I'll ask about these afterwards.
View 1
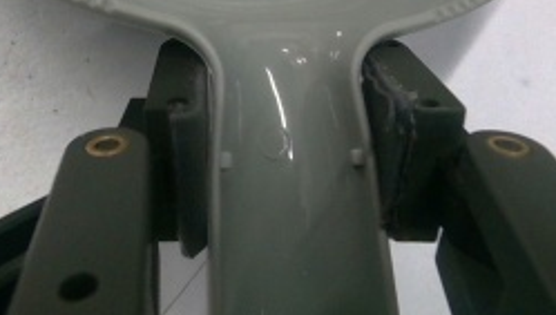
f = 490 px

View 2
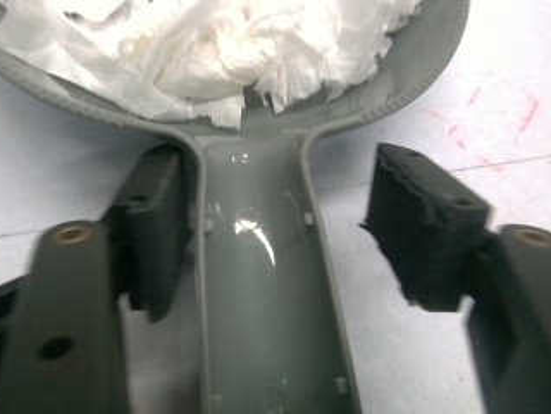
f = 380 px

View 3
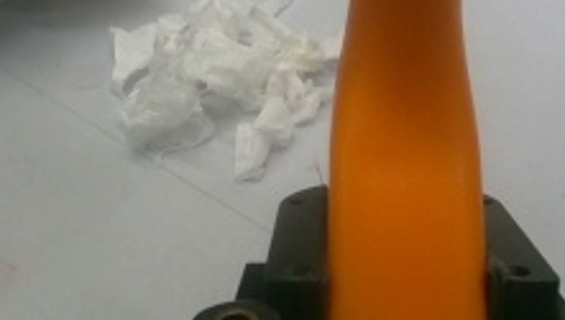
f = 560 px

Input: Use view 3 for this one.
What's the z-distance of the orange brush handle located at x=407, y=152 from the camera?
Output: 84 millimeters
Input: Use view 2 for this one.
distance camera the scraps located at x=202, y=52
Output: 109 millimeters
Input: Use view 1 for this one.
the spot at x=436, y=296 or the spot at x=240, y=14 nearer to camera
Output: the spot at x=240, y=14
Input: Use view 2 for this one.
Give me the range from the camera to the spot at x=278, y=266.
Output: 88 millimeters
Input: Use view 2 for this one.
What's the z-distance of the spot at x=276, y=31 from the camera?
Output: 111 millimeters
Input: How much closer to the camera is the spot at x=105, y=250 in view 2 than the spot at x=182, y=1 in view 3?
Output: 369 millimeters
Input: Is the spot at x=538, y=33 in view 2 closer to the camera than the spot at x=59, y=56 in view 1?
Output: no
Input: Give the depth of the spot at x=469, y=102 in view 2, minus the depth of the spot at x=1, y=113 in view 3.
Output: -230 millimeters
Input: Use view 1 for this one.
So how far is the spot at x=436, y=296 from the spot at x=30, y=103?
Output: 114 millimeters
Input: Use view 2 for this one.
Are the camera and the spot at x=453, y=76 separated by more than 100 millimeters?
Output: yes
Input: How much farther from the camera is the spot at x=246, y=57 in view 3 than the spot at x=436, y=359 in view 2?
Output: 199 millimeters
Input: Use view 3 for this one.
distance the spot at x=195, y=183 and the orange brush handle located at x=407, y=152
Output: 222 millimeters
